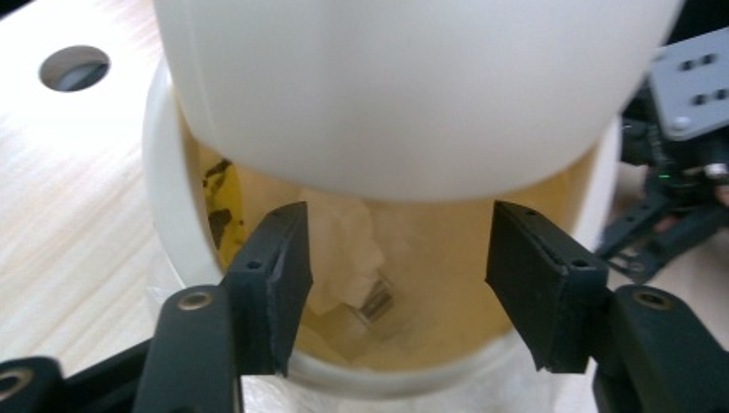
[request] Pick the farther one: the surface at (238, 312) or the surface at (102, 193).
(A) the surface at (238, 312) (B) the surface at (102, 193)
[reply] B
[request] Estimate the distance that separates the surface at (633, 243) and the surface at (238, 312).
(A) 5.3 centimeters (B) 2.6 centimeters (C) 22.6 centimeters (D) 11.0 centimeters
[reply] C
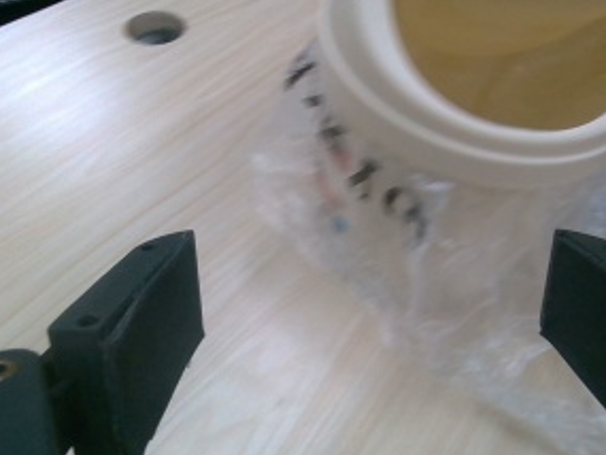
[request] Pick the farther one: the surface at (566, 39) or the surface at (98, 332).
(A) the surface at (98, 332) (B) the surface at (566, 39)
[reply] B
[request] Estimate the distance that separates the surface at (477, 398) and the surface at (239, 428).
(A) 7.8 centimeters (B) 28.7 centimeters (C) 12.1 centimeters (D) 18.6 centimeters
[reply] C
